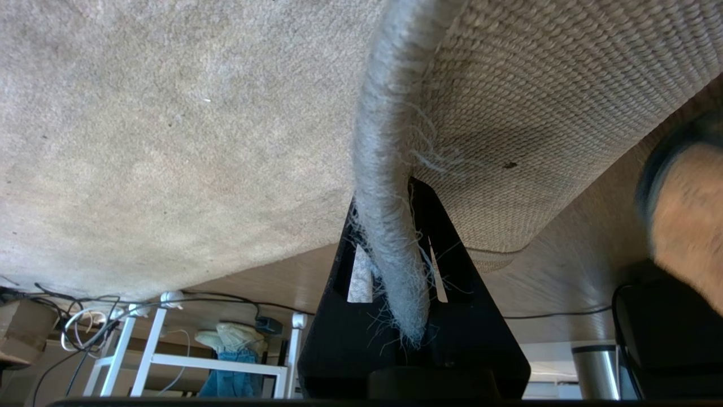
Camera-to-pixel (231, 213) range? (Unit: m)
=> Roughly 0.494 metres.
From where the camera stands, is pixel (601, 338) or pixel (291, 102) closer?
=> Pixel (291, 102) is closer.
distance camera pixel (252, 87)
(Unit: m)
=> Maybe 0.289 metres.
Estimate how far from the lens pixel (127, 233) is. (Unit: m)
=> 0.590 metres or so.
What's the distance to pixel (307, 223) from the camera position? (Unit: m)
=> The depth is 0.506 metres.
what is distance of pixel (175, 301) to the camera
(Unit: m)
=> Approximately 0.937 metres.
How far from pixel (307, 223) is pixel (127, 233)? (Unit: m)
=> roughly 0.319 metres
